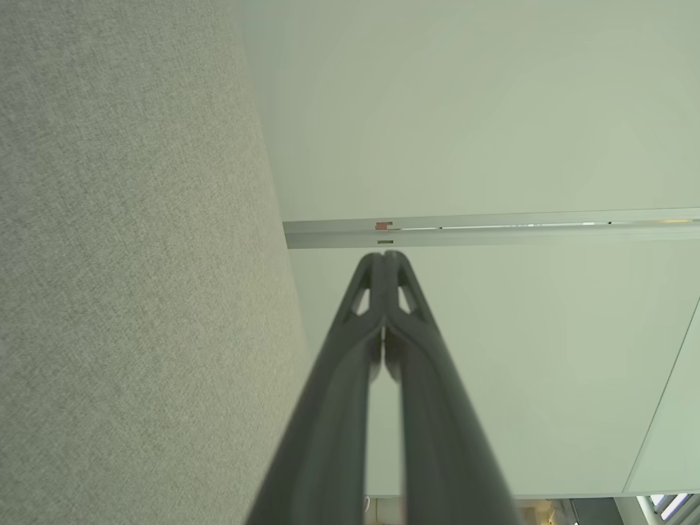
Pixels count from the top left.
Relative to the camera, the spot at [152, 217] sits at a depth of twenty-four centimetres.
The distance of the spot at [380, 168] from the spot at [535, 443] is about ninety-two centimetres.
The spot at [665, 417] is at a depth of one hundred centimetres.
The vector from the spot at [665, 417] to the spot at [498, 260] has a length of sixty-nine centimetres.
